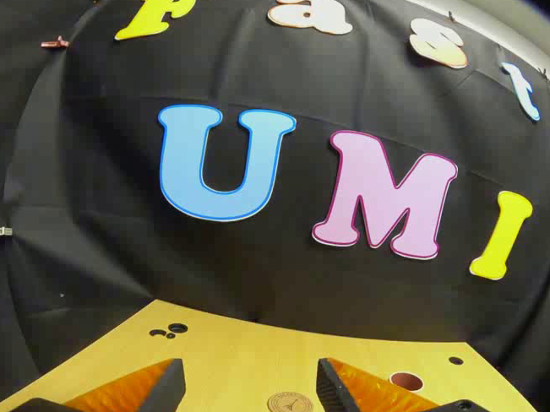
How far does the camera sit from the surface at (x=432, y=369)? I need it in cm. From the viewpoint of this photo, the surface at (x=432, y=369) is 53 cm away.
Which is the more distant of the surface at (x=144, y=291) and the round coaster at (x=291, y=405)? Comparing how far the surface at (x=144, y=291) and the round coaster at (x=291, y=405) are from the camera, the farther is the surface at (x=144, y=291).
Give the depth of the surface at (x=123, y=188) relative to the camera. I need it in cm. The surface at (x=123, y=188) is at a depth of 63 cm.
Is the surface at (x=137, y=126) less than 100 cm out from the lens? Yep
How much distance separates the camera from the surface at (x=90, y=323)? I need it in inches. Along the camera's viewing axis, the surface at (x=90, y=323) is 22 in out.
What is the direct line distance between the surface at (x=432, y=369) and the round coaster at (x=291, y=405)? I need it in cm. The direct distance between the surface at (x=432, y=369) and the round coaster at (x=291, y=405) works out to 45 cm.
